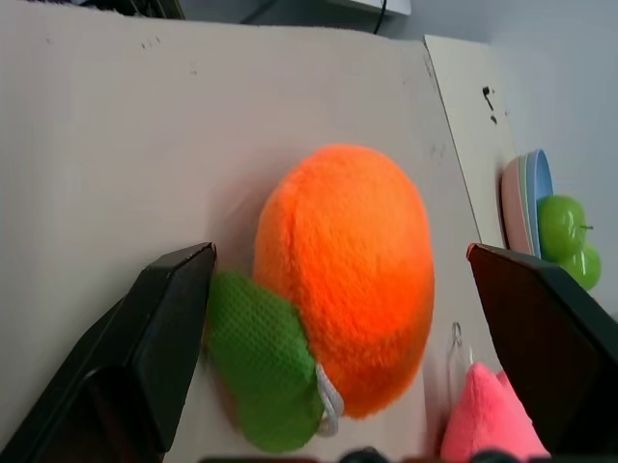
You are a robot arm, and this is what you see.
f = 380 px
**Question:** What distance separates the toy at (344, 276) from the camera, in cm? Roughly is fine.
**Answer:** Maybe 9 cm.

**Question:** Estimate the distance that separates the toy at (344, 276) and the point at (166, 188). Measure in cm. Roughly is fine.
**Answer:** Roughly 5 cm.

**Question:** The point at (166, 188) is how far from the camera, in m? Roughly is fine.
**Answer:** About 0.10 m from the camera.

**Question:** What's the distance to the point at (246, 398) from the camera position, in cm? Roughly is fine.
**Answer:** It's about 9 cm away.

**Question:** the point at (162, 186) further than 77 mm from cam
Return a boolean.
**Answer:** True

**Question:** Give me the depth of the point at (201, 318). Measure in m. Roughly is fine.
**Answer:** The point at (201, 318) sits about 0.09 m away.

